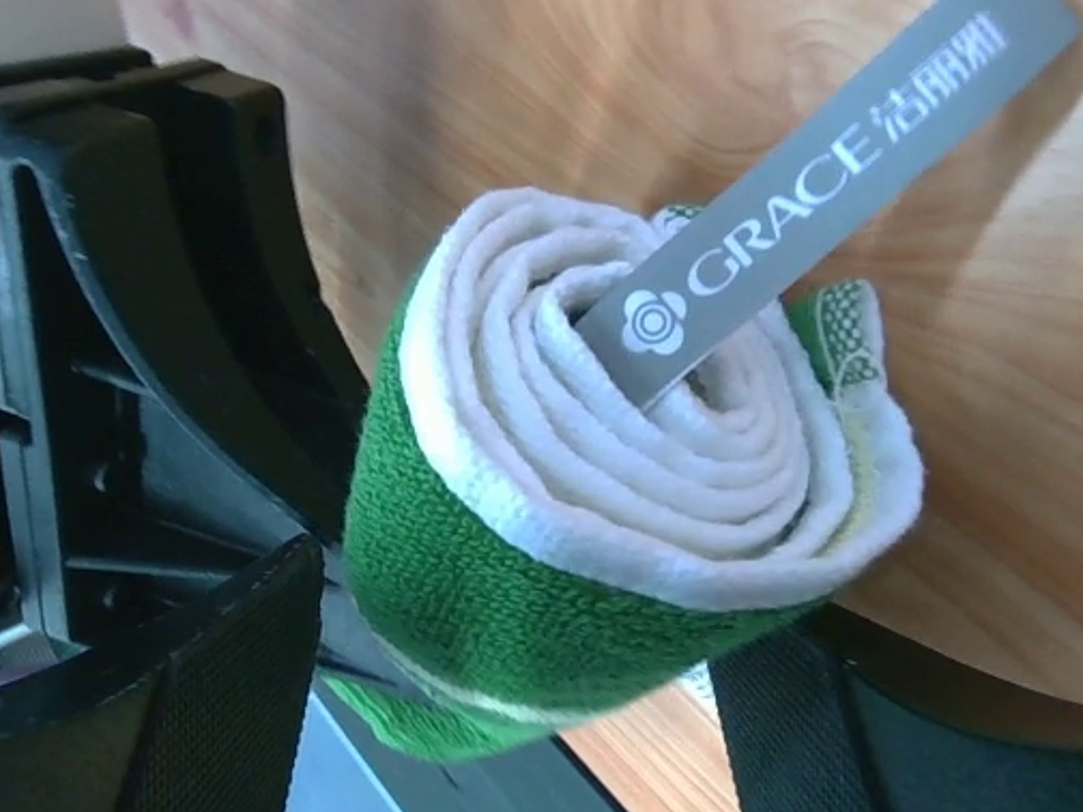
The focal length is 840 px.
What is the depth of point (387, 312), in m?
0.20
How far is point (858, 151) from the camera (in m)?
0.09
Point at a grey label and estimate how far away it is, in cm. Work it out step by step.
Position in the image: (1002, 26)
Edges: (793, 136), (867, 220)
Size in the image = √((867 − 793)² + (220 − 136)²) = 112 px
Physical size ≈ 1.2 cm
Distance = focal length × physical size ÷ size in the image = 840 × 1.2 ÷ 112 = 9.0 cm
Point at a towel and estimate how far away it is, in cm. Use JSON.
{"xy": [561, 544], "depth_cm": 8.2}
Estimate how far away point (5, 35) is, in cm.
12.3
